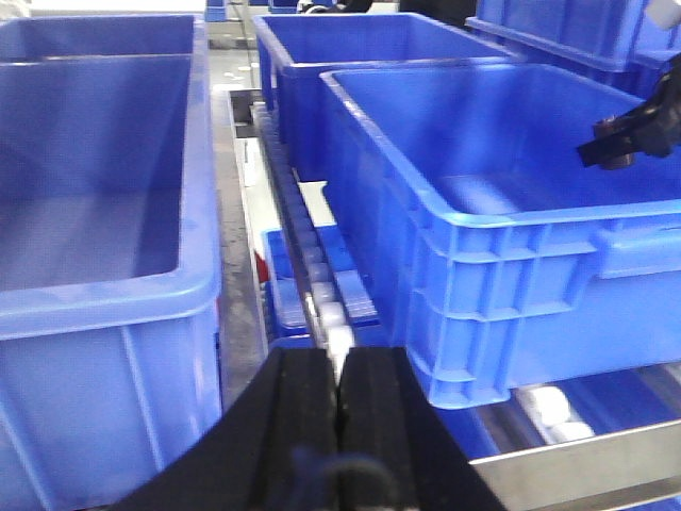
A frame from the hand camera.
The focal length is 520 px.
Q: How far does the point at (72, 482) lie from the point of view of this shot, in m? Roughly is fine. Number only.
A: 0.31
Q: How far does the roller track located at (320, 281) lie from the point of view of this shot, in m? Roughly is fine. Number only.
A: 0.54
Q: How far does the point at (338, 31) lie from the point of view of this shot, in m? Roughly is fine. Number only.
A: 0.99
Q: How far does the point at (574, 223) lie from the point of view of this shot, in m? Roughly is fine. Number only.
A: 0.33
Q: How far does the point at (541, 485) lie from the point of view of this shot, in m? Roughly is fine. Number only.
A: 0.36
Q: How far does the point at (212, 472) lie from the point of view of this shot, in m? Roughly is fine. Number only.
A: 0.07
